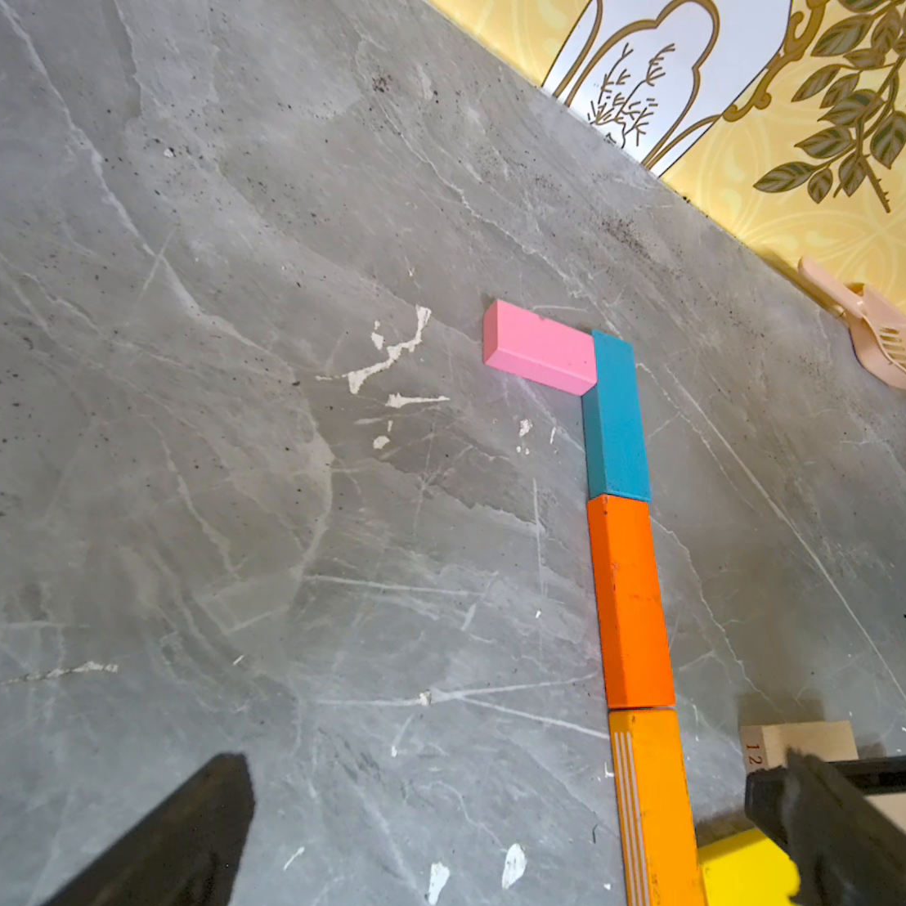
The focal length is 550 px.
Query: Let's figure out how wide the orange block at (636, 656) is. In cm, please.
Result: 3.1cm
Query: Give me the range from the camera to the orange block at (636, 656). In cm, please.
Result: 24.1cm
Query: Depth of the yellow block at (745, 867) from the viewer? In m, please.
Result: 0.232m
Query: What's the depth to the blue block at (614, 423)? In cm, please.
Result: 28.2cm
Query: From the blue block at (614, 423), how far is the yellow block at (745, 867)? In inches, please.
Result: 7.6in
